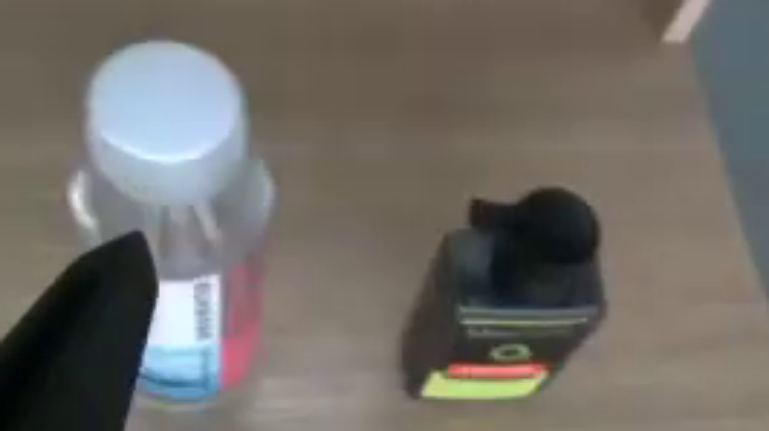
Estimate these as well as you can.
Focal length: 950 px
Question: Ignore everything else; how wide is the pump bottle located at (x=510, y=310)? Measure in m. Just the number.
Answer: 0.076

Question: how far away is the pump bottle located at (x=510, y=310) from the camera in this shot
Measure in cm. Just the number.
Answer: 36.7

